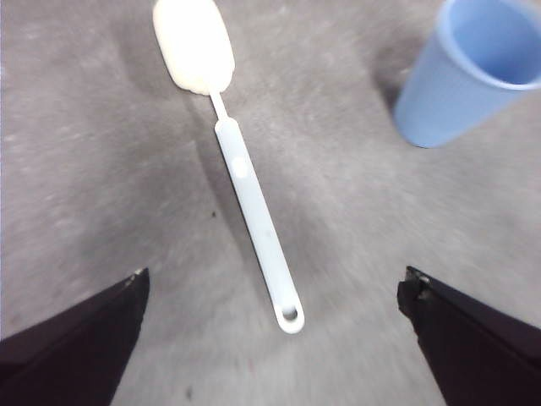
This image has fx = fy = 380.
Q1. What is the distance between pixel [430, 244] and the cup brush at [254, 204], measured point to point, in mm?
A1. 146

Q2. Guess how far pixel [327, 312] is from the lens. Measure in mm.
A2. 282

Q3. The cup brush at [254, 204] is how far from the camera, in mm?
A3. 298

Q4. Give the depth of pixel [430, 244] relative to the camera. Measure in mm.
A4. 311

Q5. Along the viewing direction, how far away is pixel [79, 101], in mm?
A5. 317

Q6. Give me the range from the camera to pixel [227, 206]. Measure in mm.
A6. 300

